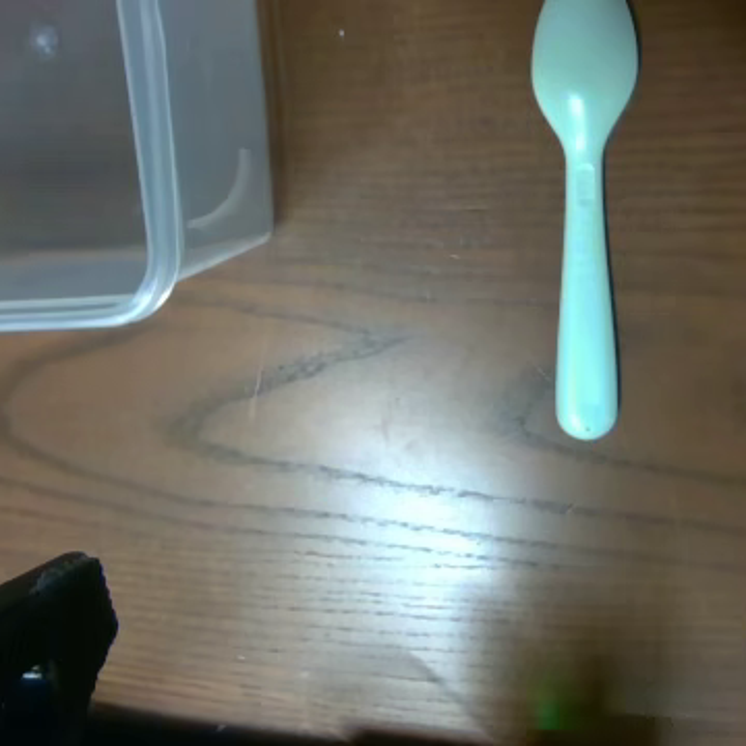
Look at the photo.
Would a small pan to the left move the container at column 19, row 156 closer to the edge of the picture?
No
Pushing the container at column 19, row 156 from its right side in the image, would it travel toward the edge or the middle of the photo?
The edge
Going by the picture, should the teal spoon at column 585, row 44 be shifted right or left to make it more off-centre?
Right
